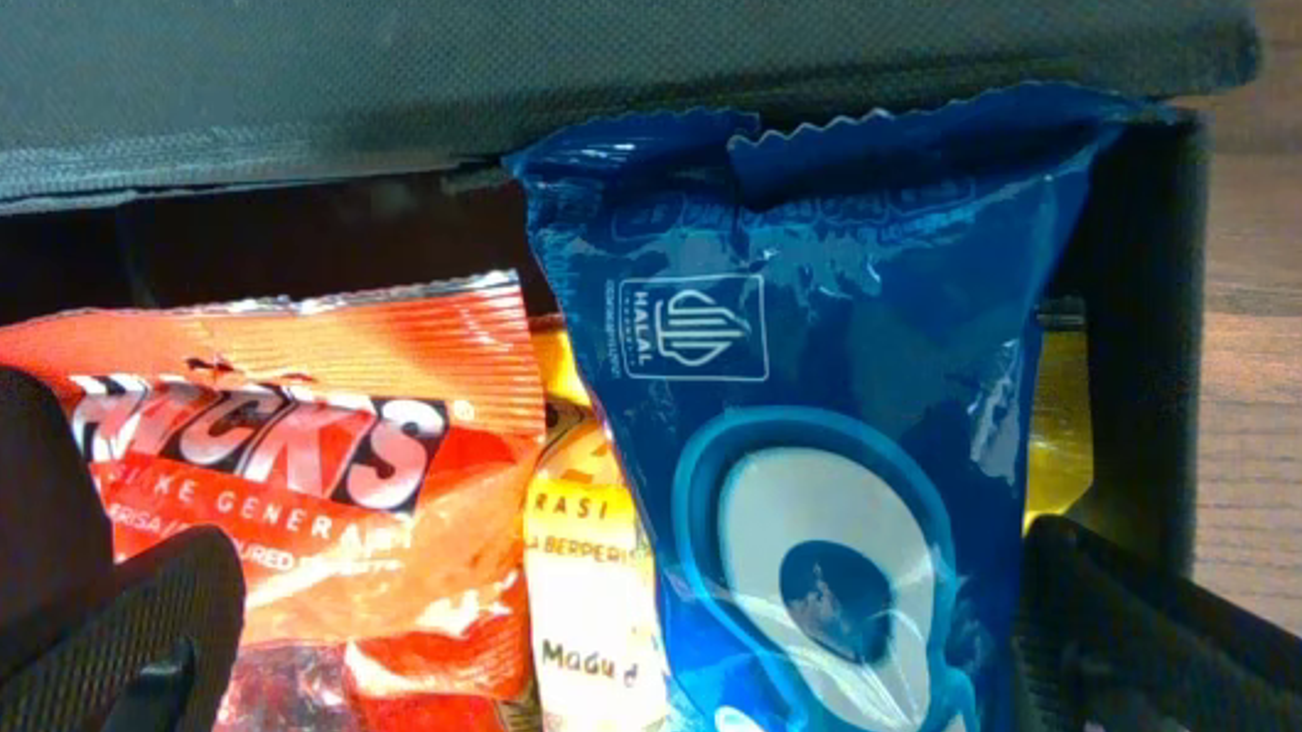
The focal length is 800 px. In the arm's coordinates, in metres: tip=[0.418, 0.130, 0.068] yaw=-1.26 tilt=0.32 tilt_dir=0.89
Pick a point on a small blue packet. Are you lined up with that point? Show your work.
Small blue packet: pixel (799, 271)
Going straight down, the gripper lands at: (650, 493)
Gap right in the picture ~ 0.019 m
Gap up in the picture ~ 0.040 m
Picture right, in the arm's axes = (cos(yaw), sin(yaw)) = (cos(-1.26), sin(-1.26)) = (0.306, -0.952)
Picture up, in the arm's axes = (-sin(yaw), cos(yaw)) = (0.952, 0.306)
Move = gap right * picture right + gap up * picture up = 0.019 * (0.306, -0.952) + 0.040 * (0.952, 0.306) = (0.044, -0.006) m
Goal = tip + move = (0.418, 0.130) + (0.044, -0.006) = (0.462, 0.124) m
Distance to move = sqrt(0.044**2 + (-0.006)**2) = 0.044 m
Lined up (within 0.02 m)? 0.044 >= 0.02, so no
